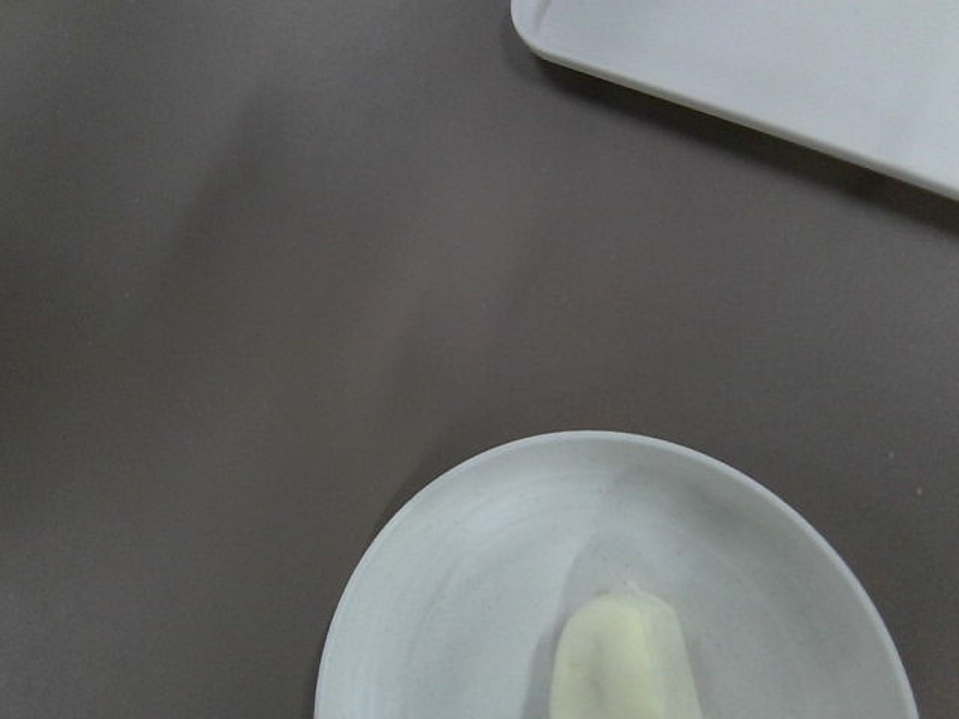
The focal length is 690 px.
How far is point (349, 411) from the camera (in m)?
0.32
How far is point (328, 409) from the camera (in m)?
0.32
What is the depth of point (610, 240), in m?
0.30
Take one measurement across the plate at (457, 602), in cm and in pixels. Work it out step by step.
Real size: about 17.5 cm
Edge pixels: (354, 575), (851, 575)
Apparent size = 851 - 354 = 497 px
